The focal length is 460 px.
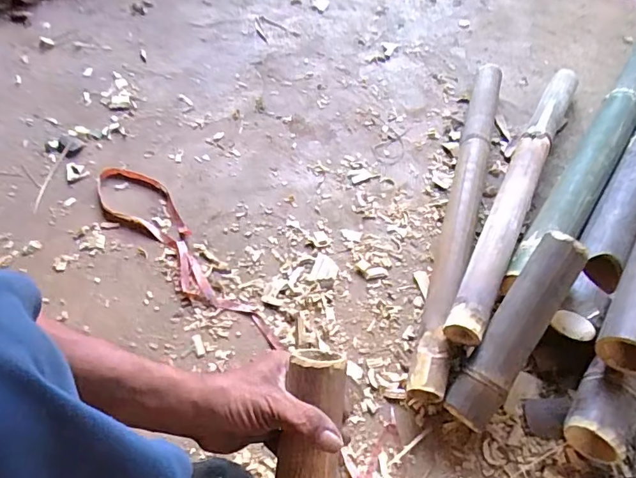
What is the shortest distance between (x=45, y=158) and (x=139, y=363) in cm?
52.8

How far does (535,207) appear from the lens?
752mm

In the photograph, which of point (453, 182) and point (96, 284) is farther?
point (453, 182)

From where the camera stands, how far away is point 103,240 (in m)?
0.676

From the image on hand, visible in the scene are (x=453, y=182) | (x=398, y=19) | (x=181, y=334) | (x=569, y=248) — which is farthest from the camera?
(x=398, y=19)

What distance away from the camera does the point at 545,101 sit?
831 millimetres

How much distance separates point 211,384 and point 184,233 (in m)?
0.339

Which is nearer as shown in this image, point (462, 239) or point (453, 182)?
point (462, 239)

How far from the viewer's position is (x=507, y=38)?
1007 millimetres

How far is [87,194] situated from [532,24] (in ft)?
3.253

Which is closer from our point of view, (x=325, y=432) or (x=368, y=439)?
(x=325, y=432)

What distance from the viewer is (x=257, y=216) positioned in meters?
0.713

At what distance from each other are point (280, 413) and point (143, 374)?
0.116 metres

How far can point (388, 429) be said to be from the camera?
55.8cm

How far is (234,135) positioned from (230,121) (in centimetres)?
3.5

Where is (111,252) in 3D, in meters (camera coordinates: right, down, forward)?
(-0.299, 0.020, 0.669)

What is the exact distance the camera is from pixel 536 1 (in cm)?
111.1

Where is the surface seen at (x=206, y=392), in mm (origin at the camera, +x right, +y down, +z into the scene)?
(-93, 128, 388)

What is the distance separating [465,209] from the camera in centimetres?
67.8

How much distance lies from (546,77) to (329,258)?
0.607 m

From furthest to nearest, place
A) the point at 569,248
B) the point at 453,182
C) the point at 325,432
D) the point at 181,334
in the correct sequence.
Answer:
the point at 453,182 → the point at 181,334 → the point at 569,248 → the point at 325,432

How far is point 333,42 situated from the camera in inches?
37.62

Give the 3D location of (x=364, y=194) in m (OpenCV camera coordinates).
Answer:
(0.076, -0.072, 0.748)
